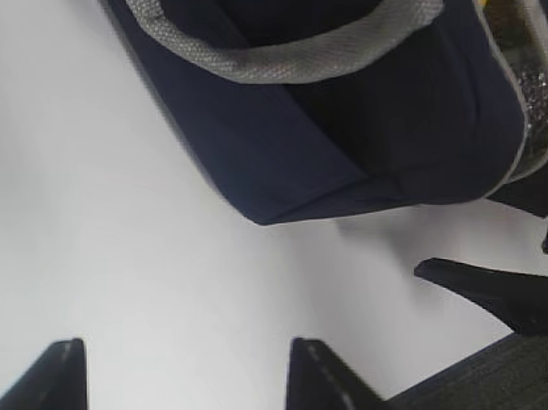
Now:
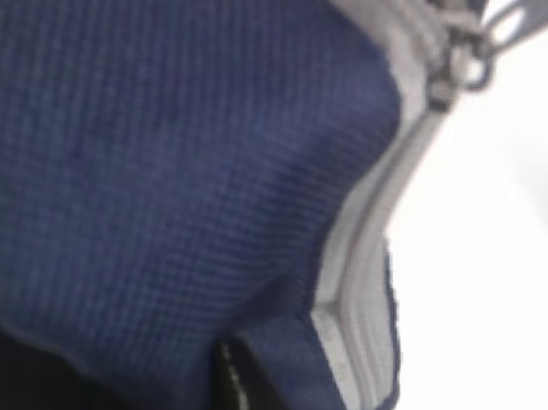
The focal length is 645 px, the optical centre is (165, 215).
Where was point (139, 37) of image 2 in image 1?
out of view
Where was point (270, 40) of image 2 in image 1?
out of view
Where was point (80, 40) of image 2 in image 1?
out of view
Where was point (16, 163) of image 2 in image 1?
out of view
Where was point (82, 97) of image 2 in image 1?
out of view
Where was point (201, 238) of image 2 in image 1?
out of view
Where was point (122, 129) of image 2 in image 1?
out of view
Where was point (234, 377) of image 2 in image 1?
on the gripper
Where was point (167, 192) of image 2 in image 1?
out of view
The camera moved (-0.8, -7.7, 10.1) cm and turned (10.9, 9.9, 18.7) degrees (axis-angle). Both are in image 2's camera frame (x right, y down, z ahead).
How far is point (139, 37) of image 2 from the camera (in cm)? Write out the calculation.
Match in image 1: out of view, so can't triangulate
Estimated depth ≈ 8.5 cm
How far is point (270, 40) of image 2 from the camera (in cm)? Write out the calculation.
Match in image 1: out of view, so can't triangulate
Estimated depth ≈ 9.2 cm
